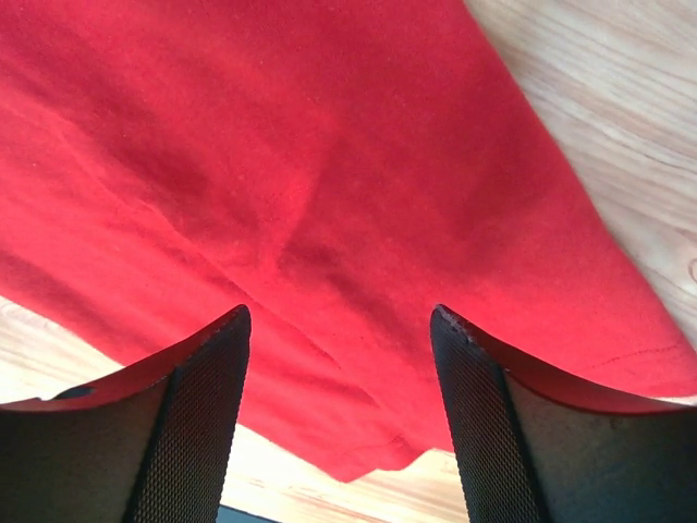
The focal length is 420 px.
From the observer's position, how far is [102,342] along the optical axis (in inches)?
8.85

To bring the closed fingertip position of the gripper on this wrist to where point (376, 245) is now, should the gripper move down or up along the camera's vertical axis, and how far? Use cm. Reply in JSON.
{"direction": "up", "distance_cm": 2.6}

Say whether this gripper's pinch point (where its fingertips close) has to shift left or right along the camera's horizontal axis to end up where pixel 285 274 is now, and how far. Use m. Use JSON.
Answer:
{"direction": "left", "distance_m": 0.023}

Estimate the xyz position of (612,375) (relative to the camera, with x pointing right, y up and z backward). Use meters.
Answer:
(0.121, -0.052, -0.188)

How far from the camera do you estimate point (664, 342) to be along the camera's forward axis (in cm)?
17.4

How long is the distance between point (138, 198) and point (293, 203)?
57 mm

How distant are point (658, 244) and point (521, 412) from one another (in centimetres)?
11.5

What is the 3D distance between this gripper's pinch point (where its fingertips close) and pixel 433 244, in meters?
0.04

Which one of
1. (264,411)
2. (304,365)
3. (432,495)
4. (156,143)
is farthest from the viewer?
(432,495)

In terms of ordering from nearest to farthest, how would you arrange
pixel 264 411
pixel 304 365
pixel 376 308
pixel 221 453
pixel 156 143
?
pixel 221 453 < pixel 156 143 < pixel 376 308 < pixel 304 365 < pixel 264 411

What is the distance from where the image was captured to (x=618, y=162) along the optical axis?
0.13m

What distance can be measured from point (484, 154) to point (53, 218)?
17.1cm

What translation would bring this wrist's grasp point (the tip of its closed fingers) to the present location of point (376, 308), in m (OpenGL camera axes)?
(0.015, -0.001, -0.032)

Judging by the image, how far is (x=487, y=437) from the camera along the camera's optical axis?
0.305ft

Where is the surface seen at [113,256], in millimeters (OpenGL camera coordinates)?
(-101, 1, -184)

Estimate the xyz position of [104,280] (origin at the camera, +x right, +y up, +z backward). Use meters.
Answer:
(-0.112, -0.010, -0.196)

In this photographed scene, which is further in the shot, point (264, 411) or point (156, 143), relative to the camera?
point (264, 411)

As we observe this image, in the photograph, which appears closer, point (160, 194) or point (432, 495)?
point (160, 194)

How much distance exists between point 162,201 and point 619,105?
15.2 centimetres

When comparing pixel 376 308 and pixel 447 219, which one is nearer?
pixel 447 219

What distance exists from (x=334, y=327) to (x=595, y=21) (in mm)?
141

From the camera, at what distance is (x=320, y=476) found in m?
0.30

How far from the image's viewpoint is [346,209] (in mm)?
153

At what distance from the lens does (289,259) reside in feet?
0.55

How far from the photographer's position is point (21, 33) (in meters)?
0.13

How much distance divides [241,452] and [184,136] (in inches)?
9.04

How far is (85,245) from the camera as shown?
0.18 meters
